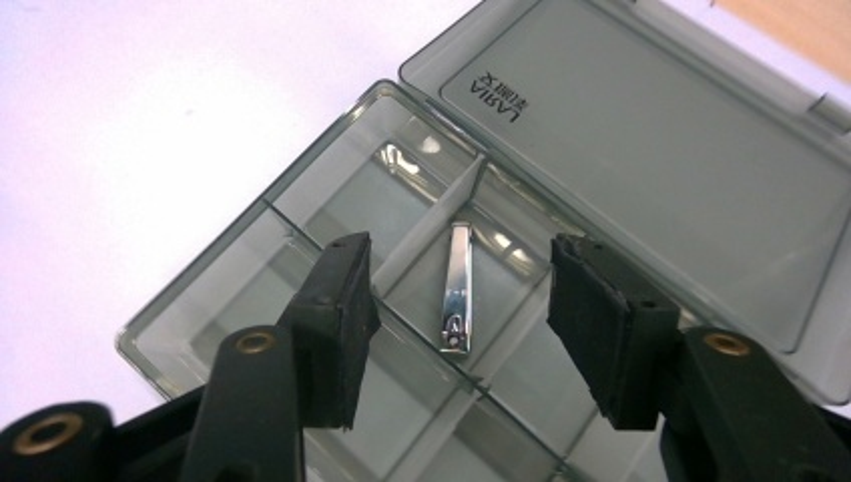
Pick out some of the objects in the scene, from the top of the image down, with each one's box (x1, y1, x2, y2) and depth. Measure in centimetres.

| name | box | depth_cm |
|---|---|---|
| clear plastic compartment box | [118, 0, 851, 480] | 19.8 |
| silver nail clipper | [442, 221, 472, 355] | 17.8 |

